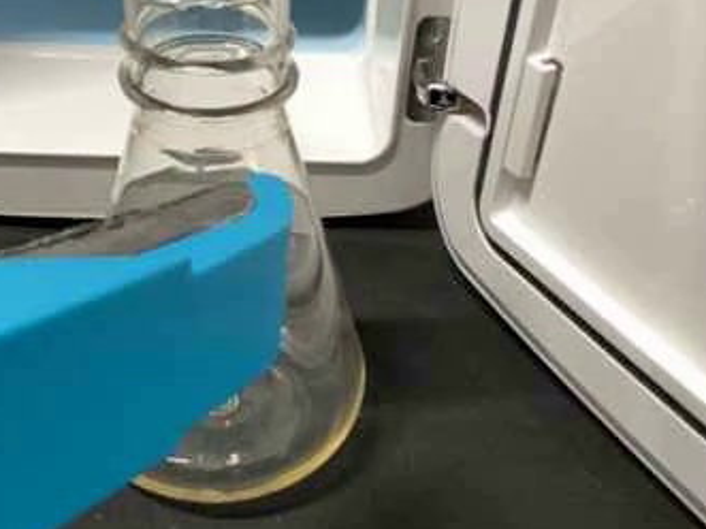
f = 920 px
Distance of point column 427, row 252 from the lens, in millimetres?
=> 343 millimetres.
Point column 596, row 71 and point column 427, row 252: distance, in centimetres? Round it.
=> 11 centimetres.
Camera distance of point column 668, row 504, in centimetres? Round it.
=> 26 centimetres.
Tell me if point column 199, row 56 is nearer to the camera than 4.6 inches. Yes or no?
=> No.
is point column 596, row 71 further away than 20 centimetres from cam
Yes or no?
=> Yes.
